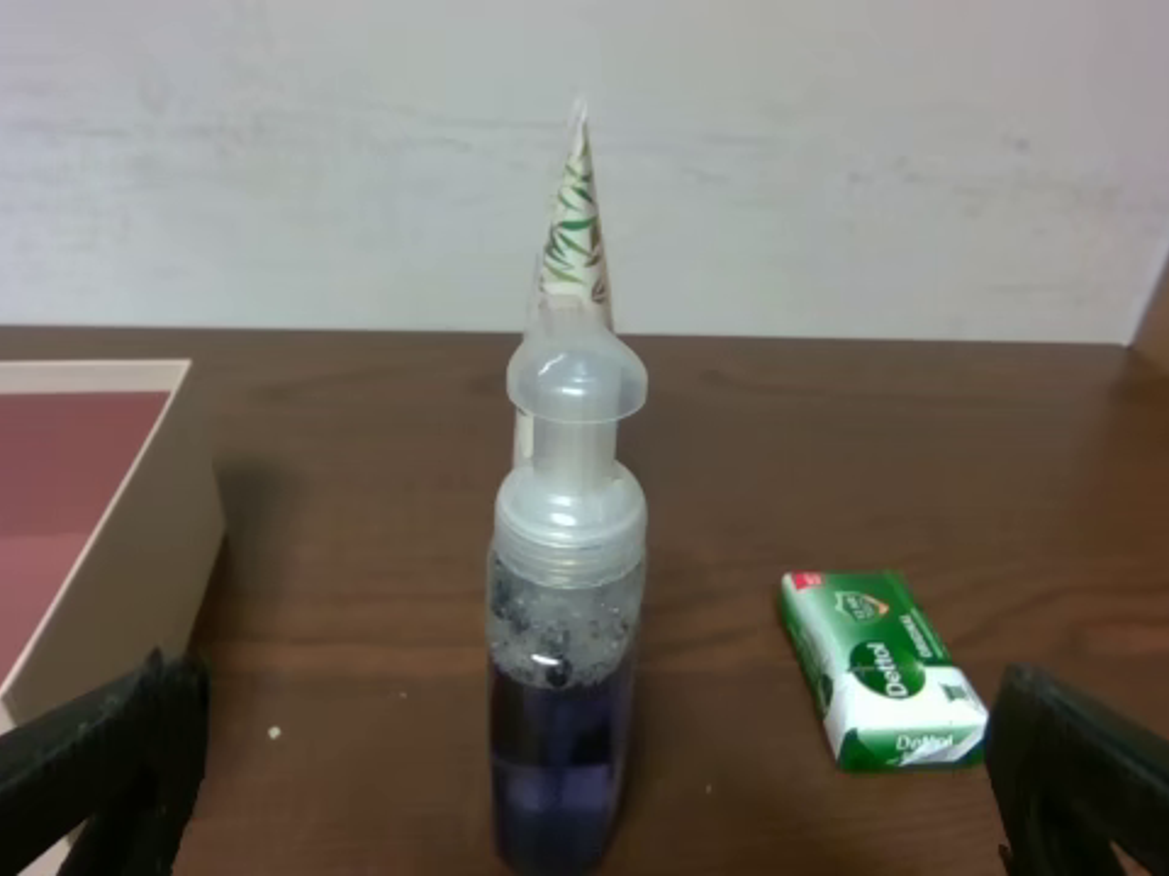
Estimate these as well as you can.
how long is the green soap pack actually, not in the image
0.084 m
Please work out how wide the green soap pack is.
0.054 m
